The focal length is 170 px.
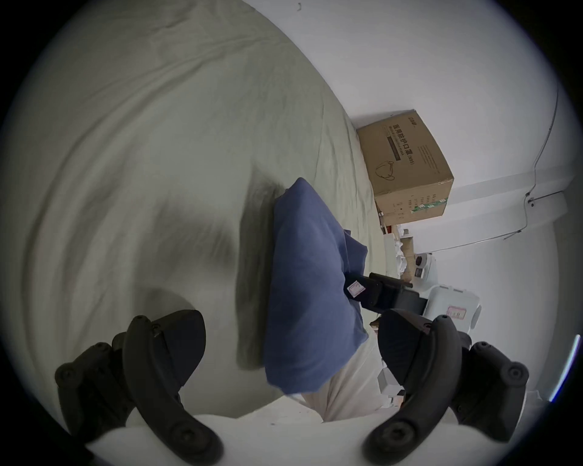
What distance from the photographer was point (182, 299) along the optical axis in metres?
0.091

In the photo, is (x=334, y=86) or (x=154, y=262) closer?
(x=154, y=262)

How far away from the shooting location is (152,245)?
8.2 cm

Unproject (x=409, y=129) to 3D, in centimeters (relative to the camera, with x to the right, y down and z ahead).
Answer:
(76.3, -68.3, 81.7)

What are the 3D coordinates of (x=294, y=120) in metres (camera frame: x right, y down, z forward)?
(0.006, -0.198, 0.259)

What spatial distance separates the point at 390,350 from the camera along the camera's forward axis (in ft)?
0.227

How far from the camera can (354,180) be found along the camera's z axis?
50.9 cm

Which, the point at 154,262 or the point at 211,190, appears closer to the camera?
the point at 154,262

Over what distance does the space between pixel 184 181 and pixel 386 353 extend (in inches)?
6.62

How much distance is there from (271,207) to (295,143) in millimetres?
131

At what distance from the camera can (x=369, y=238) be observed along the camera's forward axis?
534mm

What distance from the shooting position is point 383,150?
91.1 cm

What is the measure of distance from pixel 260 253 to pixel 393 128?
1.257 meters

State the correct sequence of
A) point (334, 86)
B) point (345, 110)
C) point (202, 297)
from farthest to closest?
point (345, 110)
point (334, 86)
point (202, 297)

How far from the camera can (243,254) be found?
0.452 feet

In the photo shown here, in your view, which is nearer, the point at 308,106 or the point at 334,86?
the point at 308,106

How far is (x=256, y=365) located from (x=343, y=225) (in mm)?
289

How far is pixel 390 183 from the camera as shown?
33.10 inches

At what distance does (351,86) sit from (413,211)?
902 millimetres

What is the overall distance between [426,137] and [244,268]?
122.3 cm

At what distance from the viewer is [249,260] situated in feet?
0.464

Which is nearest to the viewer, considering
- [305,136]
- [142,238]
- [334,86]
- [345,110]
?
[142,238]

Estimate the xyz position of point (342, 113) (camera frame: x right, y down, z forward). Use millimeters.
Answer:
(271, -642, 752)
